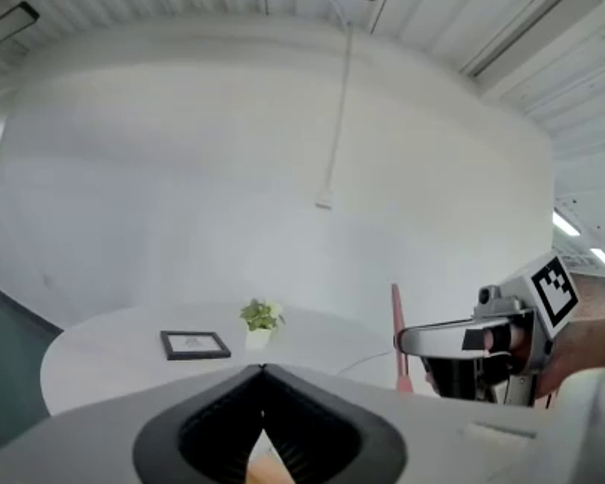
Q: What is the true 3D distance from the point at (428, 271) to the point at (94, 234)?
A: 205.1 centimeters
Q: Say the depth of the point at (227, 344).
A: 54.6 centimeters
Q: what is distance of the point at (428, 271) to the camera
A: 127.0 centimeters
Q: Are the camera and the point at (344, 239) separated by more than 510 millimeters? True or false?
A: True
